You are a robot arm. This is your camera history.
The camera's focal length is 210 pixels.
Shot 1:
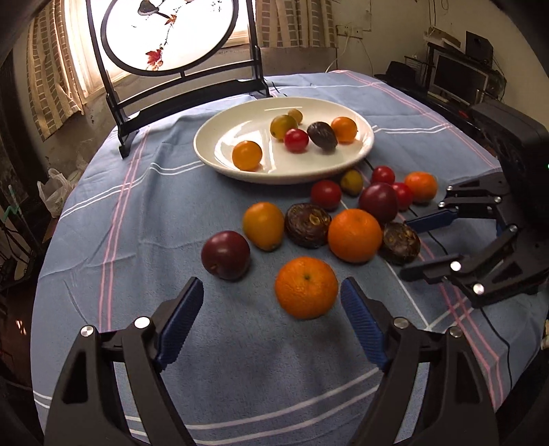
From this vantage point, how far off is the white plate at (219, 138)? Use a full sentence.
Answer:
By my estimate, the white plate at (219, 138) is 30.3 centimetres from the camera.
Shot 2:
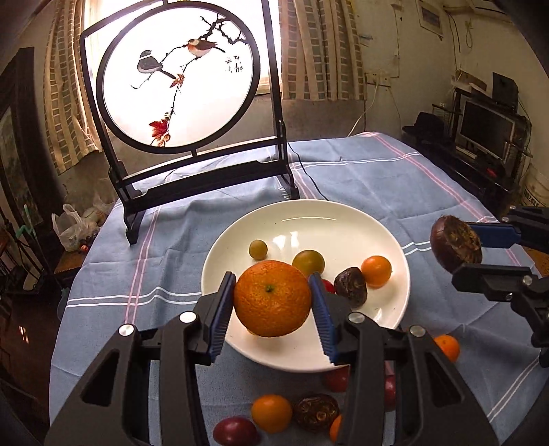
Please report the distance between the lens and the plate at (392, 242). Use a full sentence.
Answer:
Seen from the camera, the plate at (392, 242) lies at a depth of 25.1 centimetres.
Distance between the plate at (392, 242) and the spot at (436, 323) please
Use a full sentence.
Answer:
Going straight from the plate at (392, 242) to the spot at (436, 323) covers 12.7 centimetres.
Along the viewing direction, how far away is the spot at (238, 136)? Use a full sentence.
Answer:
By my estimate, the spot at (238, 136) is 101.9 centimetres from the camera.
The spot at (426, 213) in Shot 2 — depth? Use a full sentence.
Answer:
The distance between the lens and the spot at (426, 213) in Shot 2 is 33.1 centimetres.
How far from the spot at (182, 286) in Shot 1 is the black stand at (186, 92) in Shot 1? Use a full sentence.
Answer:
The straight-line distance between the black stand at (186, 92) in Shot 1 and the spot at (182, 286) in Shot 1 is 42.8 centimetres.
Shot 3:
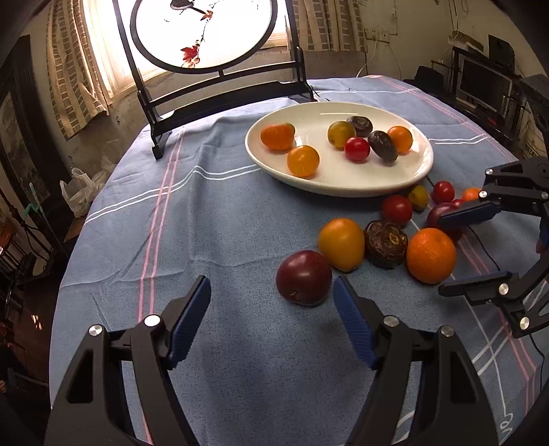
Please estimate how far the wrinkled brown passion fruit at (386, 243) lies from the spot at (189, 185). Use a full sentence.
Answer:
The estimated distance from the spot at (189, 185) to the wrinkled brown passion fruit at (386, 243) is 21.8 centimetres.
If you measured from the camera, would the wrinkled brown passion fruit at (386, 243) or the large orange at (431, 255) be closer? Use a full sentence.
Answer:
From the camera's viewpoint, the closer of the wrinkled brown passion fruit at (386, 243) and the large orange at (431, 255) is the large orange.
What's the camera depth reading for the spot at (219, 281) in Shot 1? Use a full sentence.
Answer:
Looking through the camera, the spot at (219, 281) in Shot 1 is about 16.7 centimetres away.
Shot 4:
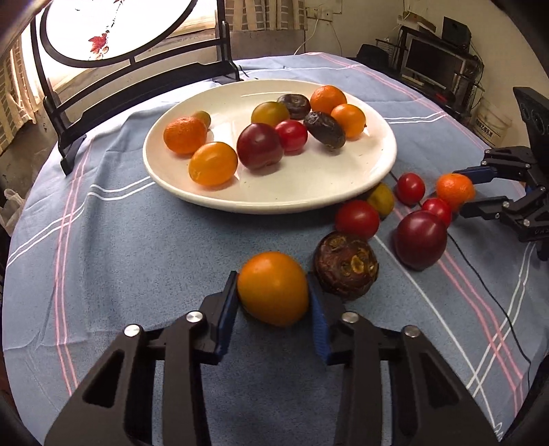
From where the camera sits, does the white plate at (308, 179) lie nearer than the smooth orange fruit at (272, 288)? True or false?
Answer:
False.
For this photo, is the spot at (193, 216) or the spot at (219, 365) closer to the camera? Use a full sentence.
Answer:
Looking at the spot at (193, 216) and the spot at (219, 365), the camera sits closer to the spot at (219, 365).
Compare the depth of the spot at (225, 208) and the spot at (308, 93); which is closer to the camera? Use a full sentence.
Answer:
Comparing how far the spot at (225, 208) and the spot at (308, 93) are from the camera, the nearer is the spot at (225, 208).
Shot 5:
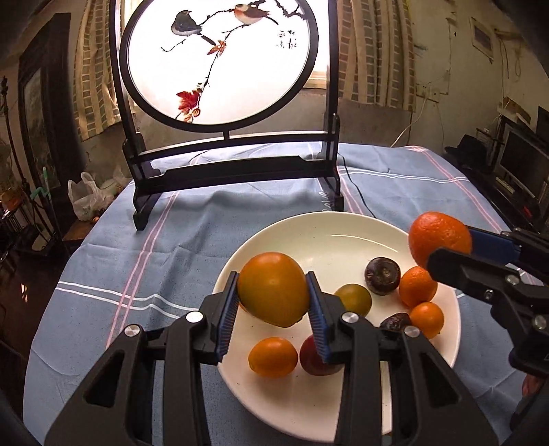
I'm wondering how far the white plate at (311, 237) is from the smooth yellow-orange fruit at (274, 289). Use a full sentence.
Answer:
The white plate at (311, 237) lies at a distance from the smooth yellow-orange fruit at (274, 289) of about 17.2 centimetres.
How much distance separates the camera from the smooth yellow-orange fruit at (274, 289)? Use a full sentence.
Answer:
In camera coordinates, the smooth yellow-orange fruit at (274, 289) has a depth of 9.4 centimetres.
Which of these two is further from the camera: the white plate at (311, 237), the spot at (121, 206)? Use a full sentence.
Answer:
Given the white plate at (311, 237) and the spot at (121, 206), the farther one from the lens is the spot at (121, 206).
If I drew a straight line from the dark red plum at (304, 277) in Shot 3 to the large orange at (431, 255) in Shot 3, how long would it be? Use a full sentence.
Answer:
As the crow flies, the dark red plum at (304, 277) in Shot 3 to the large orange at (431, 255) in Shot 3 is 9.5 centimetres.
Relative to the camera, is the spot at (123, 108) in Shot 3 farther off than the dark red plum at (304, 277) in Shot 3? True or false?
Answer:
True.
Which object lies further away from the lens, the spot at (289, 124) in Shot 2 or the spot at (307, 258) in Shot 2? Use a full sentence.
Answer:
Of the spot at (289, 124) in Shot 2 and the spot at (307, 258) in Shot 2, the camera is farther from the spot at (289, 124) in Shot 2.
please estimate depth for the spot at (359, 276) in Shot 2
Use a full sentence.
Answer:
Looking through the camera, the spot at (359, 276) in Shot 2 is about 21.4 centimetres away.
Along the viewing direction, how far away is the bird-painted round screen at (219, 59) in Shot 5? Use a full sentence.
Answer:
The camera depth at the bird-painted round screen at (219, 59) in Shot 5 is 22.5 centimetres.
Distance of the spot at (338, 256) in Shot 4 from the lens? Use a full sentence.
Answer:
From where the picture was taken, the spot at (338, 256) in Shot 4 is about 11.2 centimetres away.
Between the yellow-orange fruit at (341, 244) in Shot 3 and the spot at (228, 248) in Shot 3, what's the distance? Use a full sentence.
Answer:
The distance from the yellow-orange fruit at (341, 244) in Shot 3 to the spot at (228, 248) in Shot 3 is 10.0 centimetres.
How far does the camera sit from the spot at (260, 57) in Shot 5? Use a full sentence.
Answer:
Along the camera's viewing axis, the spot at (260, 57) in Shot 5 is 23.3 centimetres out.
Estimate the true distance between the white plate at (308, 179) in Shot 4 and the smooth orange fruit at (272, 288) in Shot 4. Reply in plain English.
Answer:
Straight-line distance, the white plate at (308, 179) in Shot 4 to the smooth orange fruit at (272, 288) in Shot 4: 10.6 centimetres.
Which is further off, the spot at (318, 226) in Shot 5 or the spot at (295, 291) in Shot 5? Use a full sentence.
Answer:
In terms of distance to the camera, between the spot at (318, 226) in Shot 5 and the spot at (295, 291) in Shot 5 the larger belongs to the spot at (318, 226) in Shot 5.
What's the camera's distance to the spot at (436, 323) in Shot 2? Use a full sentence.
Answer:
The distance between the lens and the spot at (436, 323) in Shot 2 is 17.5 centimetres.
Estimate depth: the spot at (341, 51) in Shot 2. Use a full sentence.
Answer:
The spot at (341, 51) in Shot 2 has a depth from the camera of 66.8 centimetres.
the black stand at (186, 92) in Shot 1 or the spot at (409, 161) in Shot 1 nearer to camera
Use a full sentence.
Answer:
Of the black stand at (186, 92) in Shot 1 and the spot at (409, 161) in Shot 1, the one in front from the camera's view is the spot at (409, 161) in Shot 1.
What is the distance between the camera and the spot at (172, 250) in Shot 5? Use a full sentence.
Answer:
The spot at (172, 250) in Shot 5 is at a depth of 27.0 centimetres.
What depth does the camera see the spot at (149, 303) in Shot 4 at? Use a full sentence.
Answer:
Seen from the camera, the spot at (149, 303) in Shot 4 lies at a depth of 11.4 centimetres.
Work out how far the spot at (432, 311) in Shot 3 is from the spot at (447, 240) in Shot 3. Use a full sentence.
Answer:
As the crow flies, the spot at (432, 311) in Shot 3 to the spot at (447, 240) in Shot 3 is 5.5 centimetres.
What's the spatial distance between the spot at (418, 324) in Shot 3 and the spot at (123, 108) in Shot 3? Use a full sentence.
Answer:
The spot at (418, 324) in Shot 3 and the spot at (123, 108) in Shot 3 sit about 138.5 centimetres from each other.
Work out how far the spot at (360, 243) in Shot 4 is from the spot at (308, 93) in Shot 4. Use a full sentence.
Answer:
The direct distance between the spot at (360, 243) in Shot 4 and the spot at (308, 93) in Shot 4 works out to 24.2 centimetres.
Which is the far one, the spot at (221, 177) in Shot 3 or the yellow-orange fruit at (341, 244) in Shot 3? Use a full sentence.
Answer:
Of the pair the spot at (221, 177) in Shot 3 and the yellow-orange fruit at (341, 244) in Shot 3, the one farther out is the spot at (221, 177) in Shot 3.
